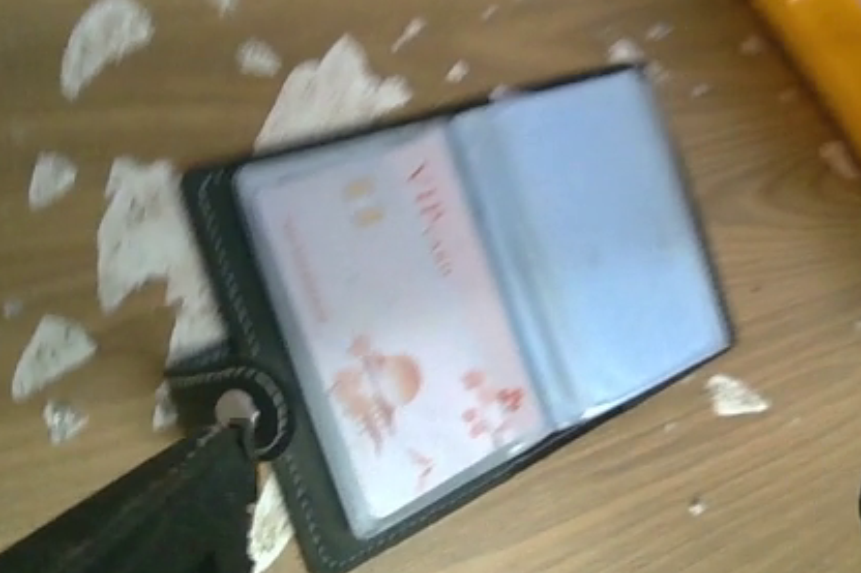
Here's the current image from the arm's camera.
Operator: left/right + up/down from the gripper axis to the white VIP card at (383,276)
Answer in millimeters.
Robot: Move 44 millimetres to the left and 40 millimetres down.
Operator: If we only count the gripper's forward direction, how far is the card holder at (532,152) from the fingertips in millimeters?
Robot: 150 millimetres.
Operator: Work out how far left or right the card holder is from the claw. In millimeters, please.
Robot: Close to 6 millimetres to the left.
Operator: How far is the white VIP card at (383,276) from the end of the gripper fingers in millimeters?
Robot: Roughly 123 millimetres.
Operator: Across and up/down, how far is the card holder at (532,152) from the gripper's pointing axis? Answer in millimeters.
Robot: To center the card holder at (532,152) on the tool axis, the gripper moves 6 millimetres to the left and 24 millimetres down.
